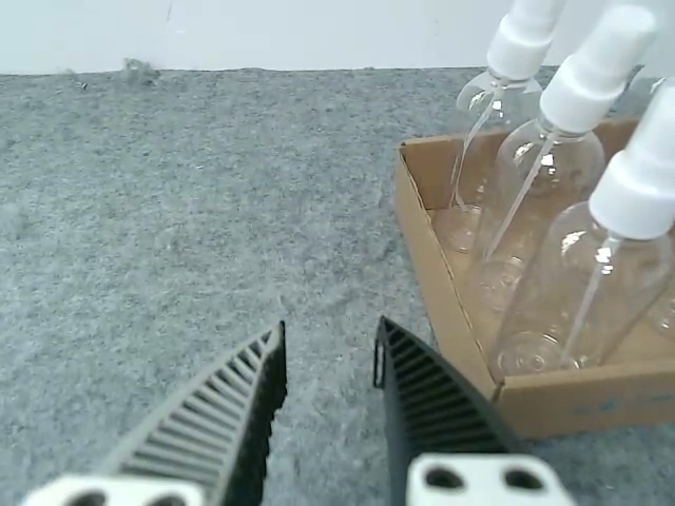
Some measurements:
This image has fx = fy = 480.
Check: the spot at pixel (x=324, y=479) nearer than 47 cm to camera? Yes
Let me know the depth of the spot at pixel (x=180, y=474). Approximately 7.7 cm
Range to the spot at pixel (x=243, y=287)? Approximately 28.2 cm
Tell me whether the spot at pixel (x=374, y=241) is closer to the camera than the spot at pixel (x=152, y=154). Yes
Which is the more faraway one, the spot at pixel (x=667, y=377) or the spot at pixel (x=435, y=167)? The spot at pixel (x=435, y=167)
Please estimate how far the spot at pixel (x=374, y=241) lies from the spot at pixel (x=667, y=377). Approximately 16.7 cm
How far is it from the spot at pixel (x=243, y=287) over to the spot at pixel (x=180, y=474)? Approximately 20.7 cm
